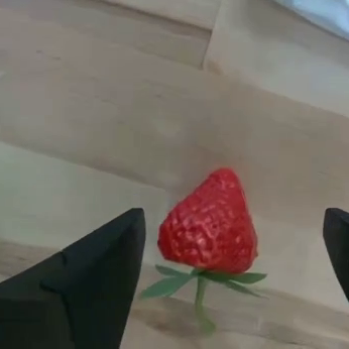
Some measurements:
[INFO] distance from fingertips to the small red strawberry at [208, 223]: 17 mm
